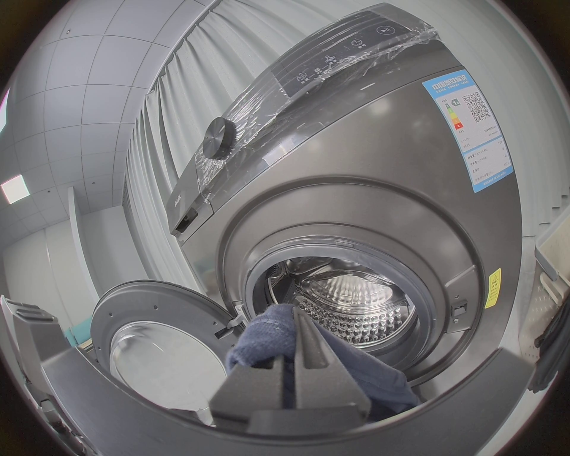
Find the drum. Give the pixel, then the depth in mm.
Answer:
[350, 303], 487 mm

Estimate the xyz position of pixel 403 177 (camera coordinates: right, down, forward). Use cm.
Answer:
(10.5, -4.5, 11.4)

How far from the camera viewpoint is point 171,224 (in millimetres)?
328

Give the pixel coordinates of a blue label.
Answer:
(470, 128)

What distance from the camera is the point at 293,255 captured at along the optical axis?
0.20 meters

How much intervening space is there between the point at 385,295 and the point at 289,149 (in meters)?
0.53

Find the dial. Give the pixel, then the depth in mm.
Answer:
(219,137), 172 mm

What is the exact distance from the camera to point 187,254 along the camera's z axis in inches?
13.73

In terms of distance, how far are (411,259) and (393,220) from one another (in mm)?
50

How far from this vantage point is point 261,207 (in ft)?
0.66

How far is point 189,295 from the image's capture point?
0.899ft

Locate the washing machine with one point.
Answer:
(356, 178)

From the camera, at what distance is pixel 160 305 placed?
0.780ft

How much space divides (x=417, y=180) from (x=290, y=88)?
0.15 metres

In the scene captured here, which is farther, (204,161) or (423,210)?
(204,161)

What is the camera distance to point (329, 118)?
0.12 metres

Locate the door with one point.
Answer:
(159,344)

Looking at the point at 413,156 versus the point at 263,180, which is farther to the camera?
the point at 263,180

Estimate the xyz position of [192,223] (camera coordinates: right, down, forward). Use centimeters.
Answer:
(-19.1, -0.9, 28.6)

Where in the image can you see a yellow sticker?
(492, 289)

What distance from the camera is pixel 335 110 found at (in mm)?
120

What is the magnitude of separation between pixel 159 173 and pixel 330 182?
63.26 inches

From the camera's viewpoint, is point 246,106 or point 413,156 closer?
point 413,156
